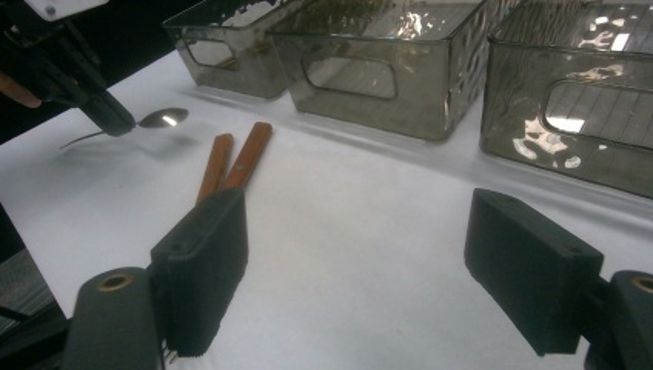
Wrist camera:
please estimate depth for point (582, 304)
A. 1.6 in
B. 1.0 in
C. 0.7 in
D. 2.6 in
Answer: D
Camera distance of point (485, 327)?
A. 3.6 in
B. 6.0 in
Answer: B
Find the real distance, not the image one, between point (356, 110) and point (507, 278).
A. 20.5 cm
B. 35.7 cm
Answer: A
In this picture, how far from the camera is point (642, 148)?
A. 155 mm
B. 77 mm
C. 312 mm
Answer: A
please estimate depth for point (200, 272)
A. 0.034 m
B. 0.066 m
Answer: B
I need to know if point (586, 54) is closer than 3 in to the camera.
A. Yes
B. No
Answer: B
